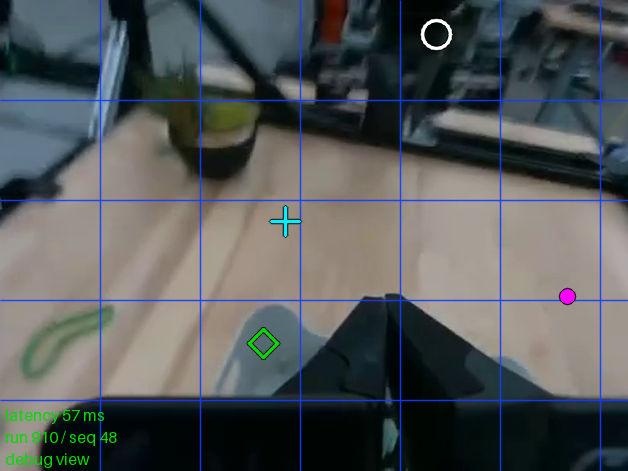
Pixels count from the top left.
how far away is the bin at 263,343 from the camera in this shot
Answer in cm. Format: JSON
{"result_cm": 29.7}
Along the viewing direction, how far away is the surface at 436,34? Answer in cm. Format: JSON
{"result_cm": 36.9}
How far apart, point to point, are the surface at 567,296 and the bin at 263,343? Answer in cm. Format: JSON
{"result_cm": 32.9}
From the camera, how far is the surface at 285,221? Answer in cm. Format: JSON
{"result_cm": 47.3}
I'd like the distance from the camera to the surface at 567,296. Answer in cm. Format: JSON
{"result_cm": 42.8}
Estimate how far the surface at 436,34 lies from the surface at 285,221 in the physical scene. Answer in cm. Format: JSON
{"result_cm": 23.9}
